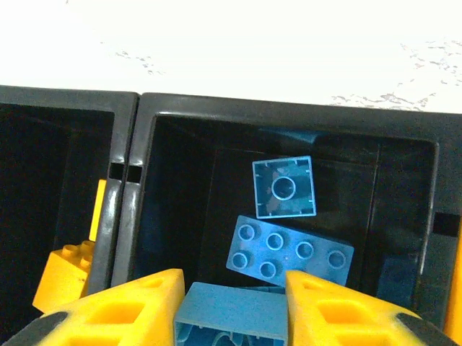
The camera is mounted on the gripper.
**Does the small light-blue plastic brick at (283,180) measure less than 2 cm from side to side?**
No.

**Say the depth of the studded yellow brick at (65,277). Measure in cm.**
17.7 cm.

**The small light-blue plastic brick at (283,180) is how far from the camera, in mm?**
155 mm.

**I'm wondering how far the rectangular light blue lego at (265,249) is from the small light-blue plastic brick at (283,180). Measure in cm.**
3.9 cm.

